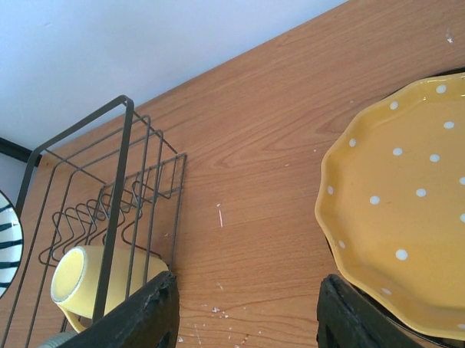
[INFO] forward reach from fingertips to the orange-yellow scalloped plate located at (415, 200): 11.9 cm
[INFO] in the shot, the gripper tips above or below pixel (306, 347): Above
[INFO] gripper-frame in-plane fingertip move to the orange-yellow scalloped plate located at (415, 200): Right 12.1 cm; down 3.9 cm
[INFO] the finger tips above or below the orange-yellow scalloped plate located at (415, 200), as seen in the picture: Below
